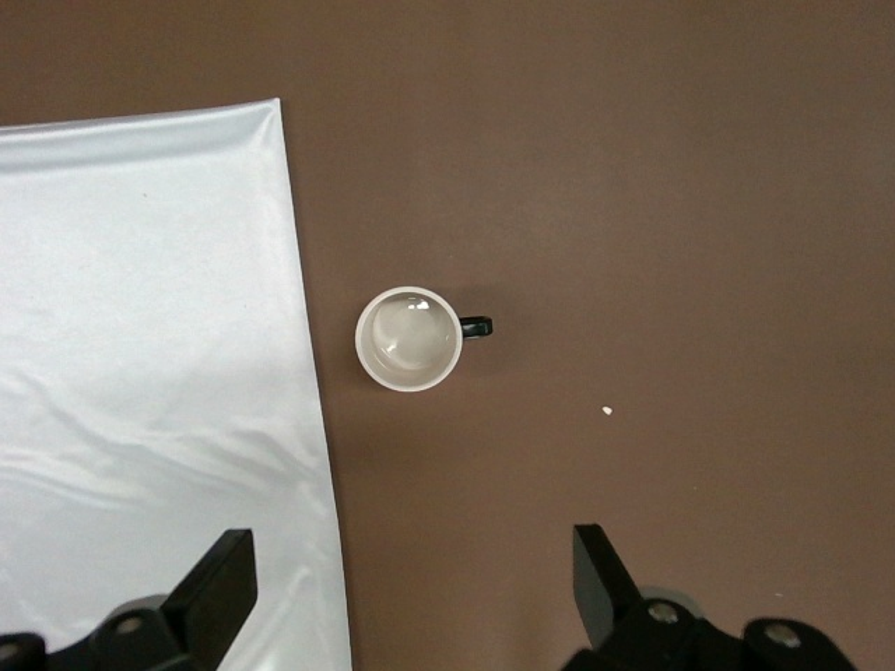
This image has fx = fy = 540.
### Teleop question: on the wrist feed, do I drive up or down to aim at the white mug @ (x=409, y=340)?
up

